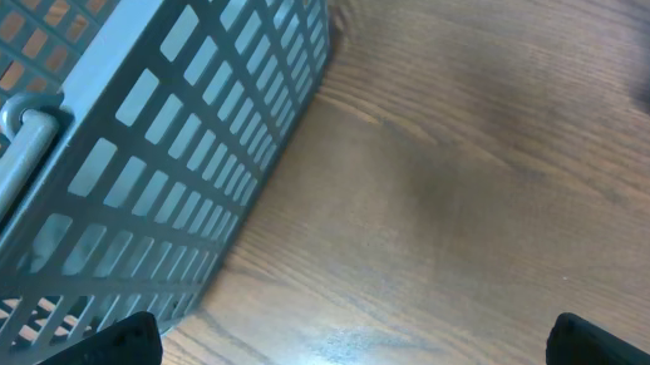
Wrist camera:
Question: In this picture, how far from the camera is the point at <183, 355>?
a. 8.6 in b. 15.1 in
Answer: b.

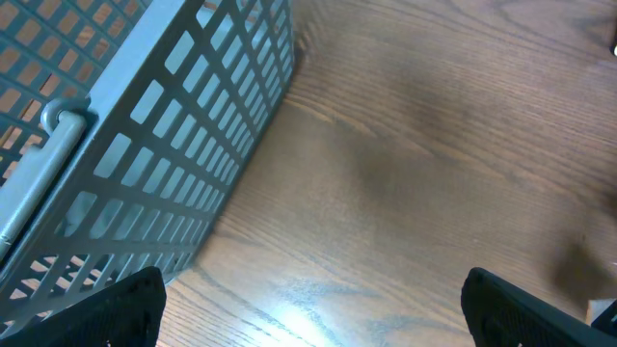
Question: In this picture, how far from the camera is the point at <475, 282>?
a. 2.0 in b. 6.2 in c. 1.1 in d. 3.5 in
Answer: d.

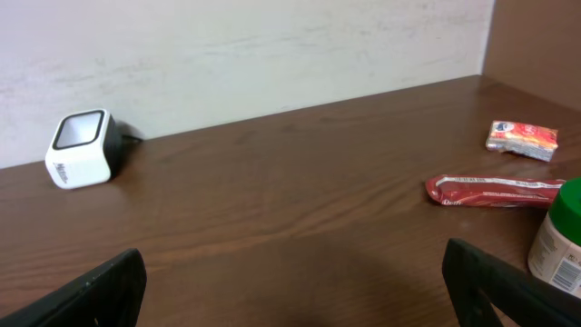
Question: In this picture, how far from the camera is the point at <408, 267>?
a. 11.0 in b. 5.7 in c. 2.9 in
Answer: a.

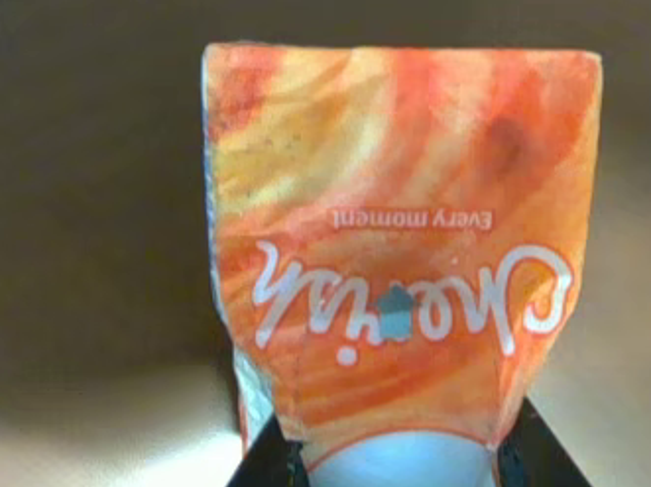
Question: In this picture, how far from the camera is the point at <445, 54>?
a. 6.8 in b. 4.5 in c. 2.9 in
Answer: c.

